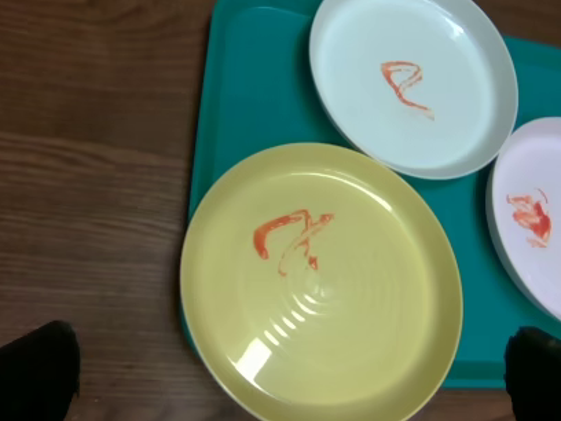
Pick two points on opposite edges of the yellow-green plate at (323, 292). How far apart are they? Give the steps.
Physical size: about 18.2 cm
Edges: (182, 288), (461, 288)
Apparent size = 461 - 182 = 279 px
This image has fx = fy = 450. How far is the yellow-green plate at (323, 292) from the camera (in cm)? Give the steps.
Distance from the camera = focal length * physical size / apparent size = 450 * 18.2 / 279 = 29.4 cm
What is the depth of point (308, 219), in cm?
30.7
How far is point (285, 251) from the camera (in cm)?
29.4
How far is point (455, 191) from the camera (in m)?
0.360
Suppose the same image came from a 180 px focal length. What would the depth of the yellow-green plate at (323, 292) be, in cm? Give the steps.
Distance from the camera = focal length * physical size / apparent size = 180 * 18.2 / 279 = 11.7 cm
